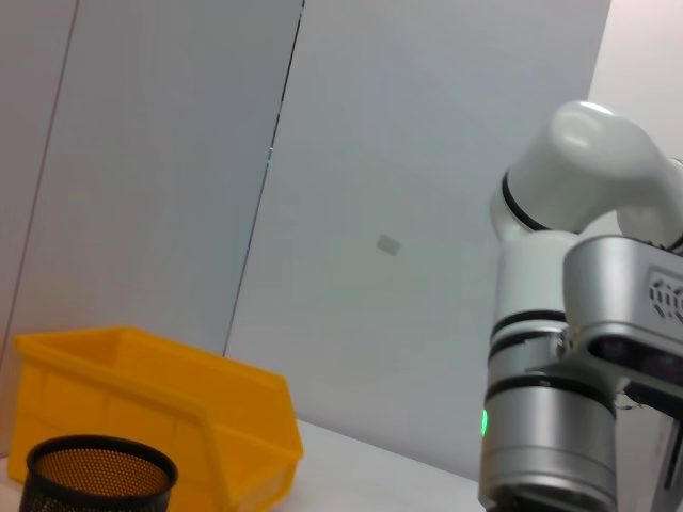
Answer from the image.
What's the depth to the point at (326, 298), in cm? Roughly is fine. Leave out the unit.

89

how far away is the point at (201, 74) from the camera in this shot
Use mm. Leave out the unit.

713

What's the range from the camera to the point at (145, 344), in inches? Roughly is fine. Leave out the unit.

25

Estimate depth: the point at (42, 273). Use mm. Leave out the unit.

565

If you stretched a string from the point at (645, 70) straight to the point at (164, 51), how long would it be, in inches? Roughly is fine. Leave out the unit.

78

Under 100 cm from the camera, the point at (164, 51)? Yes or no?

yes

